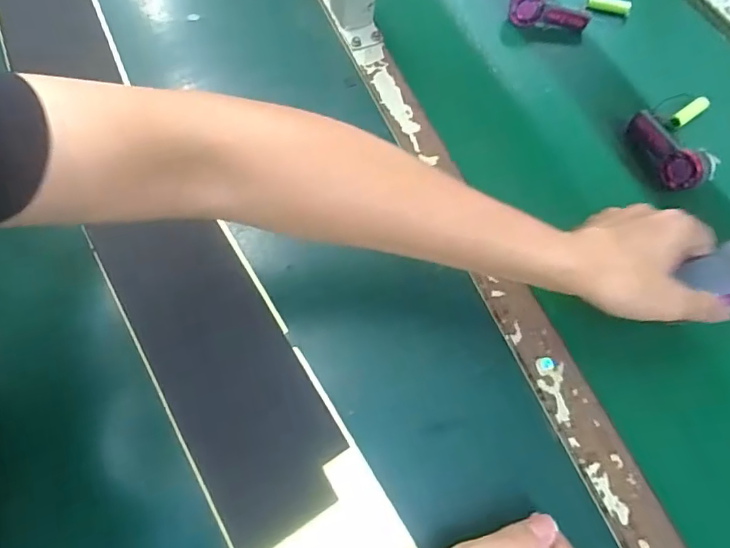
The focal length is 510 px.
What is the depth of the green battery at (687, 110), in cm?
55.0
